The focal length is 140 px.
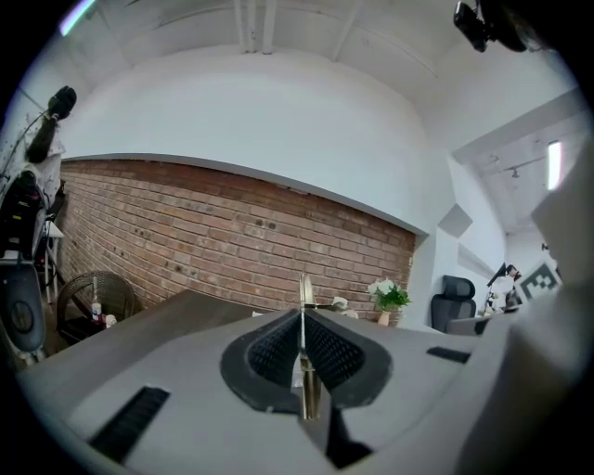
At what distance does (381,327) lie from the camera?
6.7 centimetres

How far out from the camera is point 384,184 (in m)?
0.732

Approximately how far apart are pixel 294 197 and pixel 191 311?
2.420ft

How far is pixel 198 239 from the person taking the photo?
0.652 metres

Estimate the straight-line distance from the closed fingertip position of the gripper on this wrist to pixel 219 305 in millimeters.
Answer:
657

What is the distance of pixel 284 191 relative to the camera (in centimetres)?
76.0

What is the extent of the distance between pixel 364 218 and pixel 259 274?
2.324 feet

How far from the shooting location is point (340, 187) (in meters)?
0.673

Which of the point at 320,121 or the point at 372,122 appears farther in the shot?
the point at 372,122

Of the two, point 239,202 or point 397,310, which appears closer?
point 239,202

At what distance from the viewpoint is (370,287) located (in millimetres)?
695

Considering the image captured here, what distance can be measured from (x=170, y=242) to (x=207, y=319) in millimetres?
501

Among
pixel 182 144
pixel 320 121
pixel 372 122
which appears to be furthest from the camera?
pixel 372 122

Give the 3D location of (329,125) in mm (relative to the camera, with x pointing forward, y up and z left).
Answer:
(701, 673, -179)

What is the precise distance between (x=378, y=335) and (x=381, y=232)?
3.132 feet

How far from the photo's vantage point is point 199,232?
0.656 metres

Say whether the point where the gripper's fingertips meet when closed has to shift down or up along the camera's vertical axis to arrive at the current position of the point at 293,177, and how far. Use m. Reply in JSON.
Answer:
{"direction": "up", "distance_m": 0.338}

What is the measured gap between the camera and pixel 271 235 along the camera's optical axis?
72.9 centimetres

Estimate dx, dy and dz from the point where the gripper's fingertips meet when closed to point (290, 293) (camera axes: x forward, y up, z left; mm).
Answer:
(610, -248, 52)

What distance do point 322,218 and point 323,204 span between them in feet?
0.276

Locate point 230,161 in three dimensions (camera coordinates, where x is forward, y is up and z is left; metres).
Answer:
(0.586, 0.364, 0.328)

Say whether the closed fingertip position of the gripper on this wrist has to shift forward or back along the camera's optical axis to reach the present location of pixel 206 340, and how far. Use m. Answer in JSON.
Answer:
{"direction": "back", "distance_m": 0.058}

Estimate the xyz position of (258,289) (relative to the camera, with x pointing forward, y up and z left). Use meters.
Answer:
(0.690, -0.274, 0.212)

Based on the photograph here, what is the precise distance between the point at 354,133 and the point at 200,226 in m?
1.061

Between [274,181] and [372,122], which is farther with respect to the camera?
[372,122]

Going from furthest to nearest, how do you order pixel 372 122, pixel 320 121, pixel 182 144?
1. pixel 372 122
2. pixel 320 121
3. pixel 182 144

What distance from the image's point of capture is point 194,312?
1.451 ft
